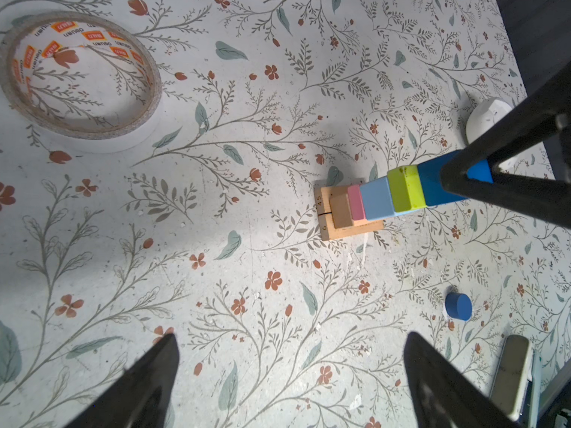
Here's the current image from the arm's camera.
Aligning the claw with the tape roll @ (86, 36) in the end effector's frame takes 15.2 centimeters left and 10.8 centimeters up.
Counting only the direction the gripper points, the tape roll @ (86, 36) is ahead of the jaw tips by 16.4 centimeters.
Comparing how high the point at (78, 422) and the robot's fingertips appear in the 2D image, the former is lower.
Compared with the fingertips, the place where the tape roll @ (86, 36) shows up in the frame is higher.
